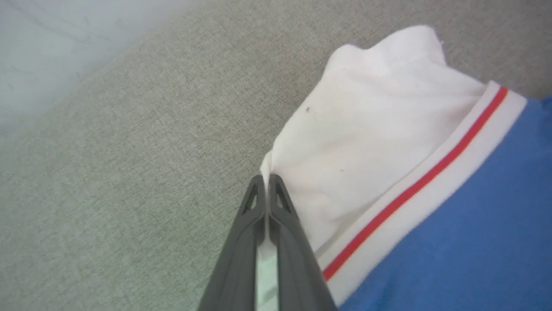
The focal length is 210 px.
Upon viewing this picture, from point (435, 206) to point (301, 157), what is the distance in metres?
0.069

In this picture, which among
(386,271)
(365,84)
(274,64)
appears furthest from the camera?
(274,64)

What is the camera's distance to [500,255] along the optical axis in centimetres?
9.6

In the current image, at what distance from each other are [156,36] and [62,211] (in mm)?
144

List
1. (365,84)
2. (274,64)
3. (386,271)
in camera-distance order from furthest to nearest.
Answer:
(274,64)
(365,84)
(386,271)

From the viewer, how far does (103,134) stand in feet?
0.477

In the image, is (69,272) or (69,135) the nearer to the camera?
(69,272)

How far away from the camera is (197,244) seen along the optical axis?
4.64 inches

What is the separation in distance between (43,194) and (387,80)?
23.4cm

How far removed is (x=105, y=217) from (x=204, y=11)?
16.8 cm

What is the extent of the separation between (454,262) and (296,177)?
8.5 centimetres

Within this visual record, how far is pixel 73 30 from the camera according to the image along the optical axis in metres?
0.225

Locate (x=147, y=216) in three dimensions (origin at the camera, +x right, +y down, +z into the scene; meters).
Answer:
(-0.076, 0.039, 0.126)

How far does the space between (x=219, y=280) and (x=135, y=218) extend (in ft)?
0.326

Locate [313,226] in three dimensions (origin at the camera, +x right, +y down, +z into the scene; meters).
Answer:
(0.019, 0.037, 0.103)

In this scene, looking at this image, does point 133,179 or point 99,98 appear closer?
point 133,179

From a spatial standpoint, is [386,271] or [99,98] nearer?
[386,271]

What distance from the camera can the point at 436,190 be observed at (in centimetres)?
10.2

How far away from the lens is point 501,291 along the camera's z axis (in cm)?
9.4

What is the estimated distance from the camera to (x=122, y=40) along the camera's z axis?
266mm

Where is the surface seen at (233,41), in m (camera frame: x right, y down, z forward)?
(-0.031, -0.081, 0.156)

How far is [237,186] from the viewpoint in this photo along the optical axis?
124mm

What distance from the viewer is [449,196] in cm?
10.1
